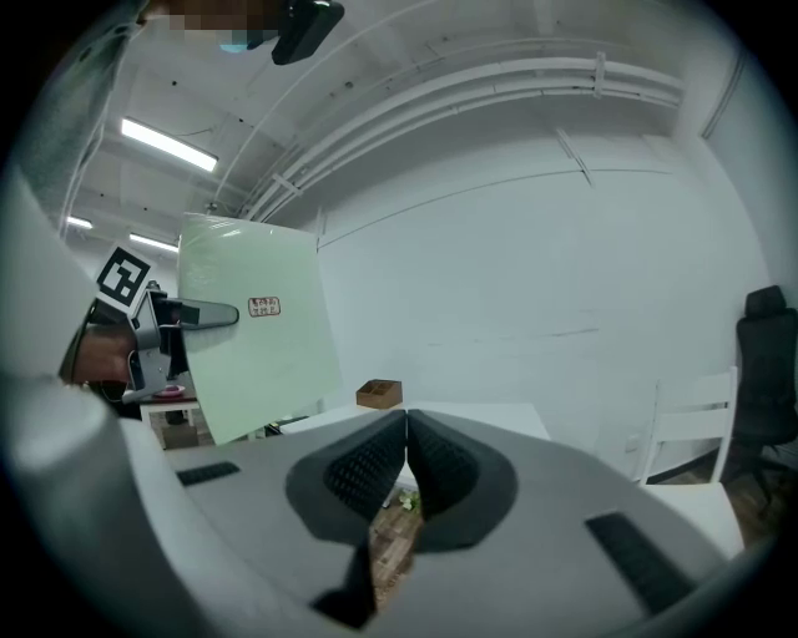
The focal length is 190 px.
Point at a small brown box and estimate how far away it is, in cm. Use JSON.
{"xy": [380, 395], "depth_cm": 86.6}
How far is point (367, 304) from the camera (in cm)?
148.6
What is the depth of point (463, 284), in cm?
114.6
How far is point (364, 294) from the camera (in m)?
1.509
